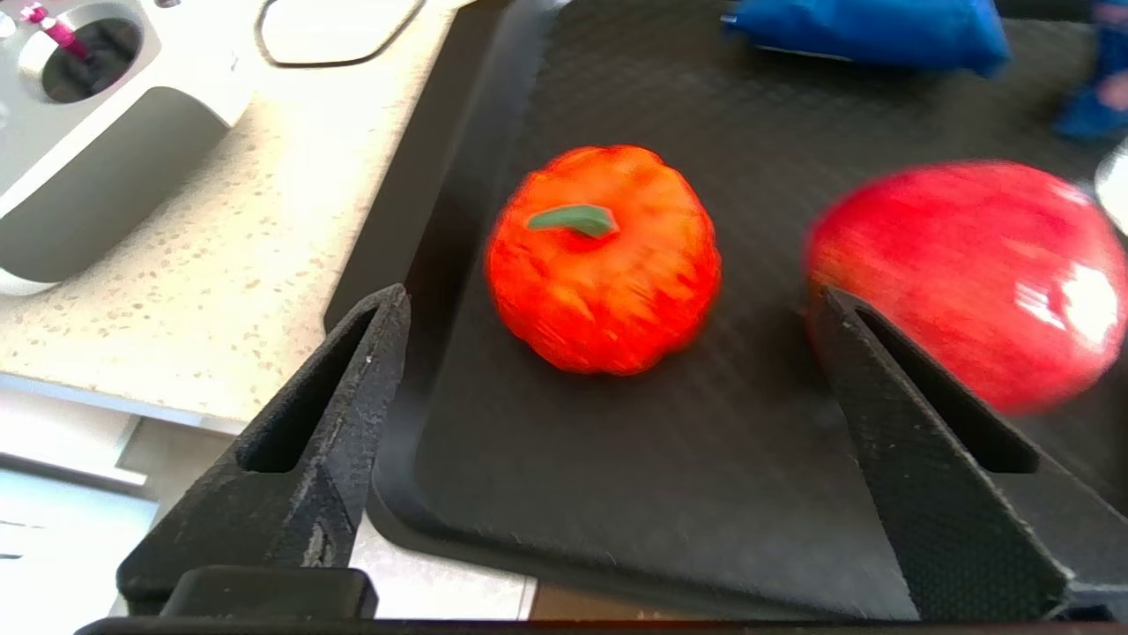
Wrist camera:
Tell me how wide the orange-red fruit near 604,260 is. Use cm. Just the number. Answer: 7.9
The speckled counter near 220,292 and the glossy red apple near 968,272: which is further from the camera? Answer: speckled counter
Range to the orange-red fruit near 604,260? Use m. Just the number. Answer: 0.180
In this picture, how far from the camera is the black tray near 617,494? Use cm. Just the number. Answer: 20.6
